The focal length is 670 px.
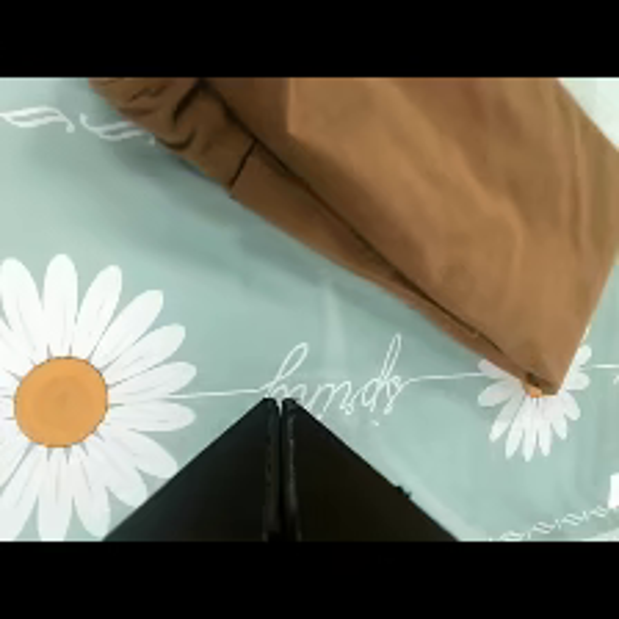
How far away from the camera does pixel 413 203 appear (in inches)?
13.69

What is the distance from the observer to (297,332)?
0.335 metres

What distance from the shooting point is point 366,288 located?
358 mm

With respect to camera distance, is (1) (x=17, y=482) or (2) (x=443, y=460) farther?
(2) (x=443, y=460)

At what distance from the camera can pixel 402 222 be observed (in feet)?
1.124

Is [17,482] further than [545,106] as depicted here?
No

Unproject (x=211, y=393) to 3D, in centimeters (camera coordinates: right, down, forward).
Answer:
(-3.6, 3.4, 31.0)

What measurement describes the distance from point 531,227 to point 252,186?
199 mm

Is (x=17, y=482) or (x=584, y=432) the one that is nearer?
(x=17, y=482)

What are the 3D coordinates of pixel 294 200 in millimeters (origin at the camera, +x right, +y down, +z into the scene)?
(3, -59, 328)

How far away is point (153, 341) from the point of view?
11.49 inches

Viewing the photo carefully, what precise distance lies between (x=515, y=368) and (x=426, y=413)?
0.078 m

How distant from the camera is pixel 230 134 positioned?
30.7 centimetres

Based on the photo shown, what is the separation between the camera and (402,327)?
1.229 ft

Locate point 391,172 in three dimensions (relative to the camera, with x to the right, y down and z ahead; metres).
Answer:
(0.053, -0.076, 0.340)

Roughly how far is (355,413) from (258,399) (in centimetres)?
6.4

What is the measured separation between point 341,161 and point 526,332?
16.7 cm

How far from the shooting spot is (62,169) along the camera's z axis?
26.5 centimetres

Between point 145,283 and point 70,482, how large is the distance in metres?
0.089

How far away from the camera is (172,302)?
0.970ft

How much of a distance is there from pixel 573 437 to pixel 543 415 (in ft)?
0.141
